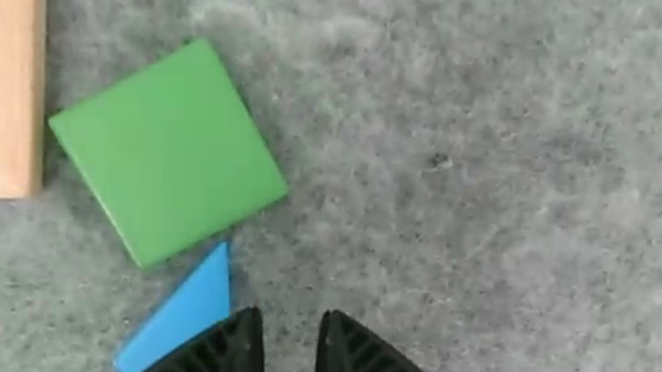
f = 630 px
**If the hand sits mid-frame, which side of it, right or left, has less room to spare because of the blue triangle? Answer in JSON.**
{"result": "left"}

**A crop window starts centred on the image; to move it farther from the green square, should it slide left or right? Answer in JSON.**
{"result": "right"}

**If the photo were flipped upside down, which of the blue triangle or the green square would end up nearer the bottom edge? Answer in JSON.**
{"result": "the green square"}

